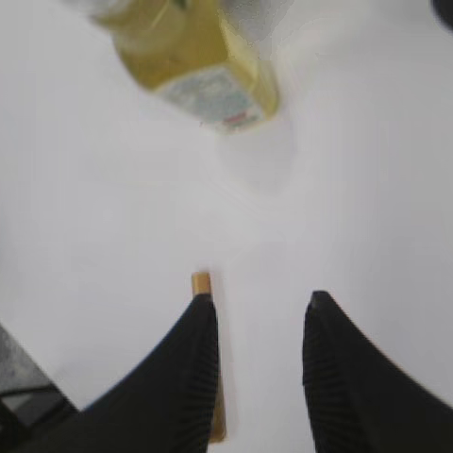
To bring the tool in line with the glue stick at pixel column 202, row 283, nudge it left.
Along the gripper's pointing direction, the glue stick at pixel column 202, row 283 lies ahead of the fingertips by 20 centimeters.
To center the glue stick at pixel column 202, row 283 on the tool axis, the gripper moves 4 centimeters left and 12 centimeters down.
